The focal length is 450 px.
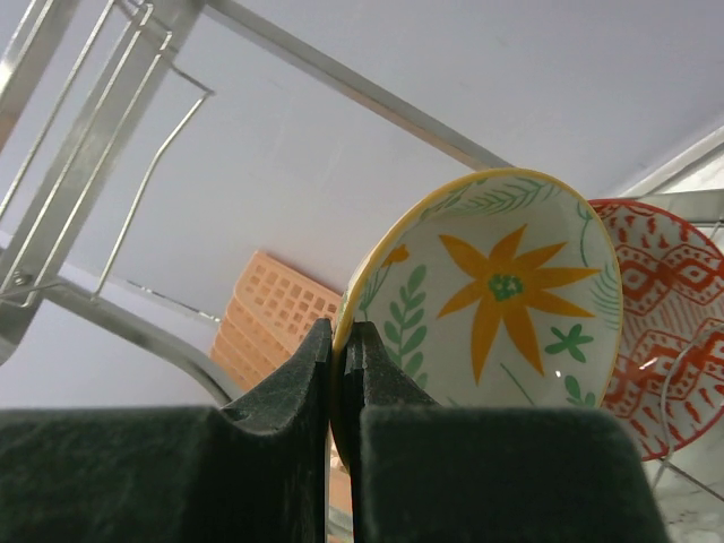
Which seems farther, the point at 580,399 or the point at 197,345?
the point at 197,345

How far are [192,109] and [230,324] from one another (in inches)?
14.74

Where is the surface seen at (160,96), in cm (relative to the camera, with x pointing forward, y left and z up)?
(49.7, 23.0, 19.9)

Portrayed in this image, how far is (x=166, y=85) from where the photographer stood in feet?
1.578

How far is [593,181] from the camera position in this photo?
41.2 centimetres

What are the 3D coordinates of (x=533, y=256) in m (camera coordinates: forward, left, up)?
(0.177, -0.067, 0.007)

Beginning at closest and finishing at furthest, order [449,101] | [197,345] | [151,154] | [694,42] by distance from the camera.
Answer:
[694,42] → [449,101] → [151,154] → [197,345]

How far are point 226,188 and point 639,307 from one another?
517 mm

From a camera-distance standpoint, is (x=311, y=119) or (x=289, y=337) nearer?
(x=311, y=119)

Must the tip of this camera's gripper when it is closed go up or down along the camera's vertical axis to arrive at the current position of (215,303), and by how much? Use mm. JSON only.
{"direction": "down", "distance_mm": 43}

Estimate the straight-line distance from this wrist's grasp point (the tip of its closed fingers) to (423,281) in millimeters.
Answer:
38

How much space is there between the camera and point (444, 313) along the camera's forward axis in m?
0.174

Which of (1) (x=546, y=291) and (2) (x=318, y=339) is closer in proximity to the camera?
(2) (x=318, y=339)

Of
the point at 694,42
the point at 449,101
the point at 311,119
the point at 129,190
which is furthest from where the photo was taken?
the point at 129,190

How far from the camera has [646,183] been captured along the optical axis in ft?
1.256

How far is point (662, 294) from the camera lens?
0.648ft

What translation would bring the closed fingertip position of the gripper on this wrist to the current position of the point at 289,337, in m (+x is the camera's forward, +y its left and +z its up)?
(0.497, 0.102, -0.075)

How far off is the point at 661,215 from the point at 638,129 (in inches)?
8.72

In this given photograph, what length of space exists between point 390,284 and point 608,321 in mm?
92

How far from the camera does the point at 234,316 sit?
0.704m

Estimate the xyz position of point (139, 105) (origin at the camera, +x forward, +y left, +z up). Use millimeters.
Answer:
(234, 119, 89)

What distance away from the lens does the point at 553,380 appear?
18.1 centimetres

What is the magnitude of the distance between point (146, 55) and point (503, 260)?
20.6cm

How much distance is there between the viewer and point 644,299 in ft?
0.662

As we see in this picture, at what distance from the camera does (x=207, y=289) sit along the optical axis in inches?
33.81

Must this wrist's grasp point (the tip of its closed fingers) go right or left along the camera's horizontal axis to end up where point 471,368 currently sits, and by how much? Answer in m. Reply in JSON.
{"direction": "right", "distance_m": 0.050}
